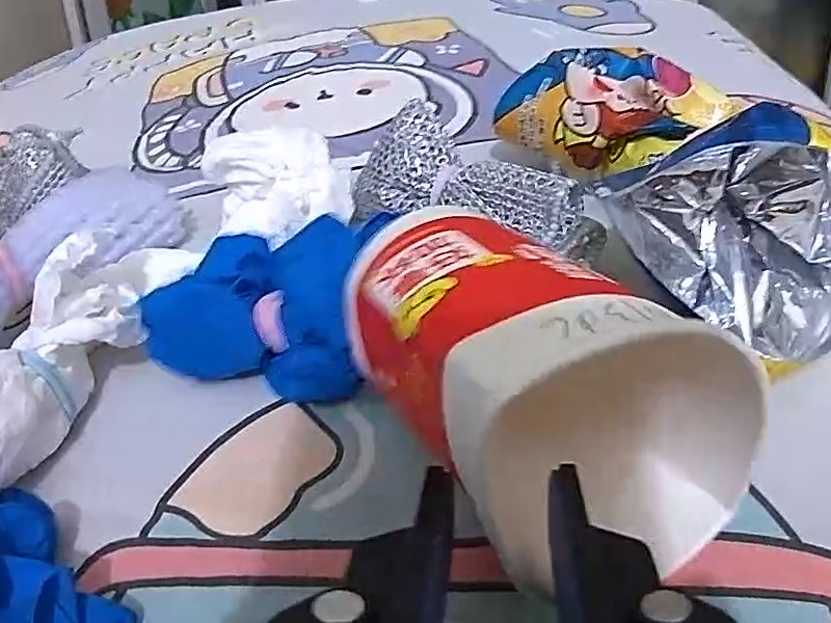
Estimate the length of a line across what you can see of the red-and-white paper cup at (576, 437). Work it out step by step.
Actual size ≈ 9.9 cm
Opposite edges: (347, 325), (732, 513)
Size in pixels = sqrt((732 - 347)^2 + (513 - 325)^2) = 428 px
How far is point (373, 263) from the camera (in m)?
0.147
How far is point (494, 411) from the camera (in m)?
0.105
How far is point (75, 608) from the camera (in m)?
0.105
